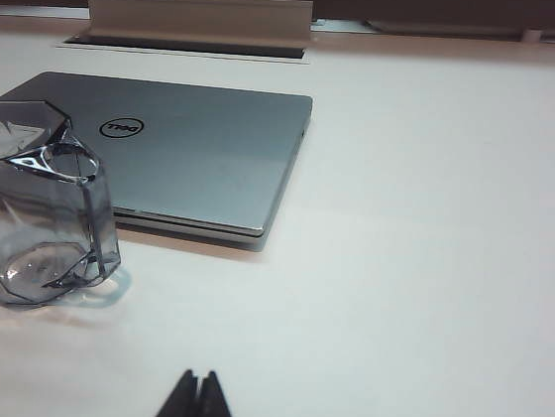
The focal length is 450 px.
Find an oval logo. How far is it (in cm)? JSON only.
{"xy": [121, 128], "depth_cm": 41.5}
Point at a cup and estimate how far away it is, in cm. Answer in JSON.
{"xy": [15, 210], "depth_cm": 22.7}
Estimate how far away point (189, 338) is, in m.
0.252
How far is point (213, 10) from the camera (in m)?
0.693
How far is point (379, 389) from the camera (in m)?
0.225
